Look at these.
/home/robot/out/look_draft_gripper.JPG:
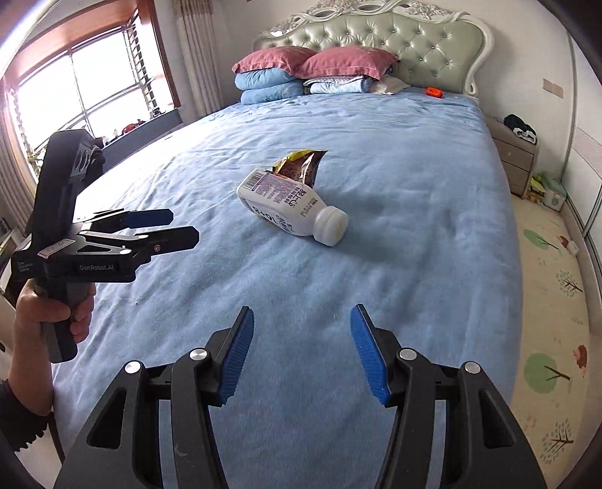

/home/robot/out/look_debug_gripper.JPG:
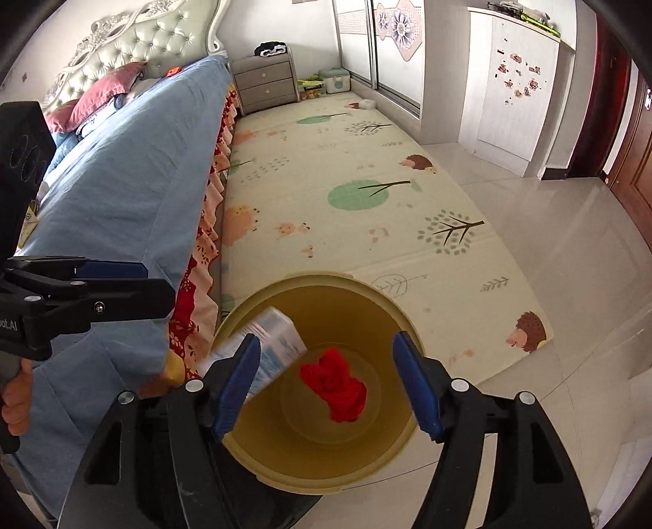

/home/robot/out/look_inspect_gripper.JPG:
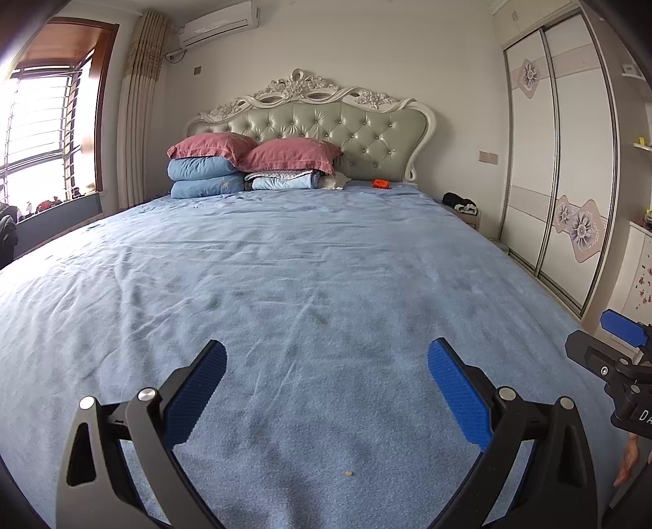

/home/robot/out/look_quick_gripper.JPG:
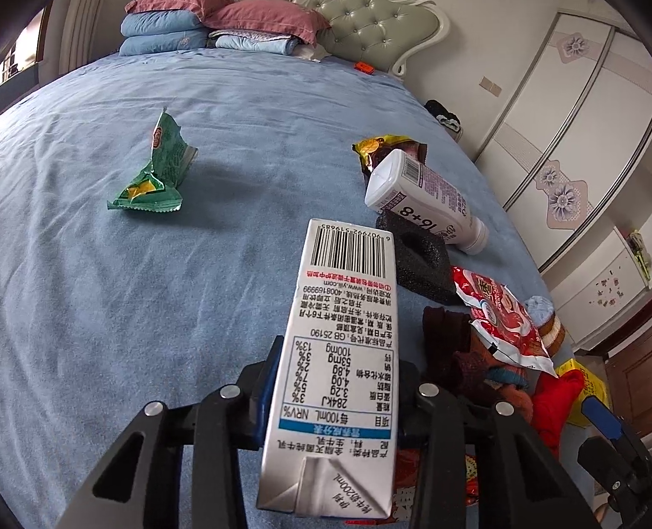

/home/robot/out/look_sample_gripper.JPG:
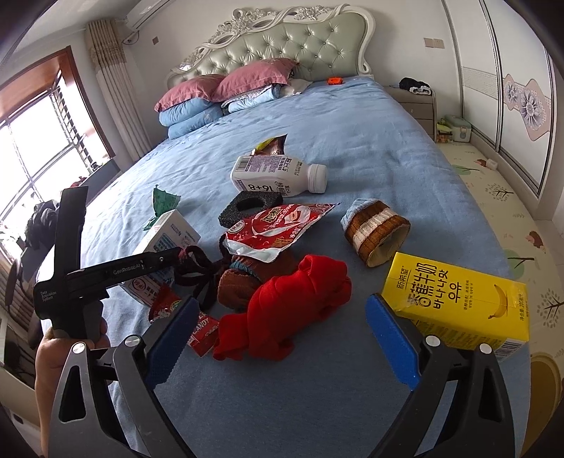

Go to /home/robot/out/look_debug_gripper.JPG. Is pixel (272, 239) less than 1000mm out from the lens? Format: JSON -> {"answer": true}
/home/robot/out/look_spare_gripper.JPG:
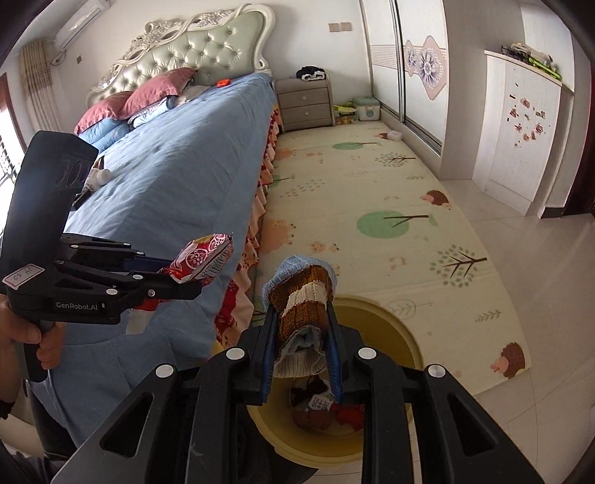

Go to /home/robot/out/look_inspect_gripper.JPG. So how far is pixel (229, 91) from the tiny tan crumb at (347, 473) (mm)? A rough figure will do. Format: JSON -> {"answer_mm": 2455}
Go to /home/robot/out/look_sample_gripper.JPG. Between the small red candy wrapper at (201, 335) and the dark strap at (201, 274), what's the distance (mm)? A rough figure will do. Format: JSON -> {"answer_mm": 70}
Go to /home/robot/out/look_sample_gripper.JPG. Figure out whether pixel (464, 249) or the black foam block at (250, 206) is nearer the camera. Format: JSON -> {"answer": "pixel (464, 249)"}
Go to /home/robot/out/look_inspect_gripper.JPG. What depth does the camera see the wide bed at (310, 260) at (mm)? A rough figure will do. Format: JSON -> {"answer_mm": 422}
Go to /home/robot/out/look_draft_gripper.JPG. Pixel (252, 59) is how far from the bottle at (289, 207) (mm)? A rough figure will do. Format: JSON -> {"answer_mm": 1801}
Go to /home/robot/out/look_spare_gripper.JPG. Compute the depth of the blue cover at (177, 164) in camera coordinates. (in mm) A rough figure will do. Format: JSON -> {"answer_mm": 394}
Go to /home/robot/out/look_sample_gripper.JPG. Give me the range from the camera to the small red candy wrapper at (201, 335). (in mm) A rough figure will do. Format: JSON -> {"answer_mm": 149}
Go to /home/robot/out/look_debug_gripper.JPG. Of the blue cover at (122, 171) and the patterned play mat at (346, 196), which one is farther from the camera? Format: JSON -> {"answer": "patterned play mat"}
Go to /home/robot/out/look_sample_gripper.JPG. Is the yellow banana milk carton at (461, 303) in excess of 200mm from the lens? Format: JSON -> {"answer": false}
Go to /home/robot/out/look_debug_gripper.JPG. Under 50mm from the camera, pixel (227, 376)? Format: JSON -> {"answer": false}
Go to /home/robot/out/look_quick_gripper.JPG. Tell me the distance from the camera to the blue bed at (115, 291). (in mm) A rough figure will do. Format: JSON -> {"answer_mm": 118}
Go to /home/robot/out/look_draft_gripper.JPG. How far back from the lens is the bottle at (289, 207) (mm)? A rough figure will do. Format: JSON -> {"answer_mm": 234}
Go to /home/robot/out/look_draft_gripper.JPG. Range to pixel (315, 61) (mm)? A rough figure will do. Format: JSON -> {"answer_mm": 1114}
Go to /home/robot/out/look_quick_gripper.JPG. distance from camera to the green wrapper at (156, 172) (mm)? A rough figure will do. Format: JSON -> {"answer_mm": 160}
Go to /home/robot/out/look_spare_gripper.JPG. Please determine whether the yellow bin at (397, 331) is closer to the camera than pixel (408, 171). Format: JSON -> {"answer": true}
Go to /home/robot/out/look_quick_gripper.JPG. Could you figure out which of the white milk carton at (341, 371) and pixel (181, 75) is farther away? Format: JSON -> {"answer": "pixel (181, 75)"}
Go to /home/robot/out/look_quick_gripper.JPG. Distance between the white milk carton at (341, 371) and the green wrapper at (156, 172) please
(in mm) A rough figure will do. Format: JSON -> {"answer_mm": 189}
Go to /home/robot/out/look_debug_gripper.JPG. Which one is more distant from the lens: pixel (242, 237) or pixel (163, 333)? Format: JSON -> {"answer": "pixel (242, 237)"}
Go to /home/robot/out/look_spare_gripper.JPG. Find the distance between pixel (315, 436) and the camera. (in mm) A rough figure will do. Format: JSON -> {"answer_mm": 373}
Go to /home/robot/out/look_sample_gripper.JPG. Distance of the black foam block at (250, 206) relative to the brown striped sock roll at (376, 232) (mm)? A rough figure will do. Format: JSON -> {"answer_mm": 182}
